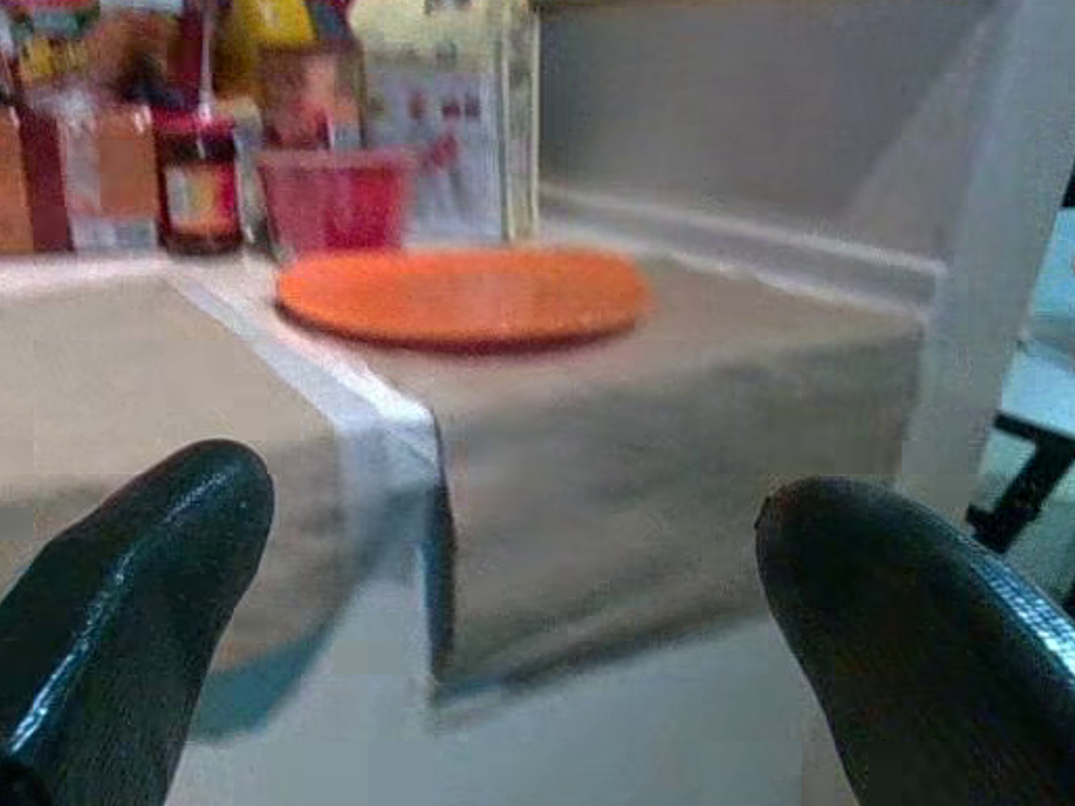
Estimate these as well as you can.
**Question:** If the red cup swapped spots with whatever lies at the centre of the frame, would the centre item head right or left? Return JSON.
**Answer:** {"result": "left"}

**Question:** Suppose the dark jar moved straight down the image without any sideways drift. Would it end up in the right half of the frame? Return JSON.
**Answer:** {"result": "no"}

